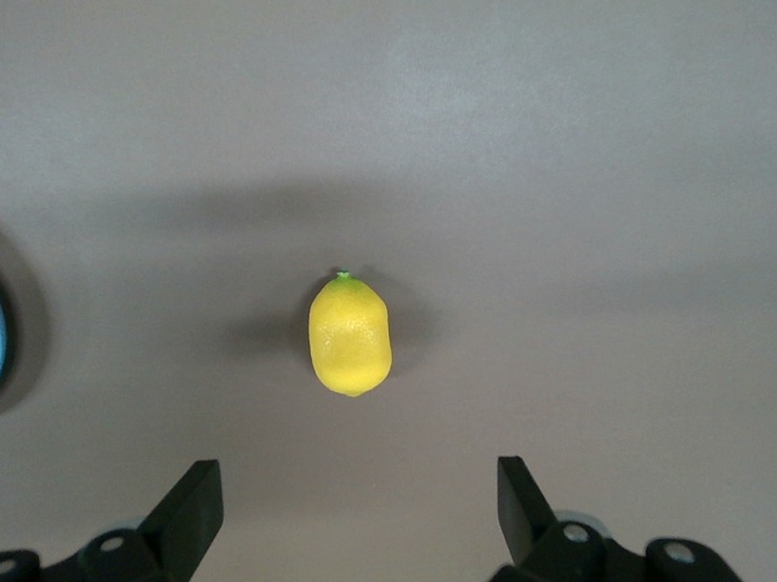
1. What length does the lemon near 349,315 have, in centimeters? Return JSON.
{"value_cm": 8.9}
2. Does the lemon near 349,315 measure wider than 3 centimeters across? Return JSON.
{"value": true}
3. How far away does the lemon near 349,315 sit from the point where this was shot, in centimeters? Return JSON.
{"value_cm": 31.9}
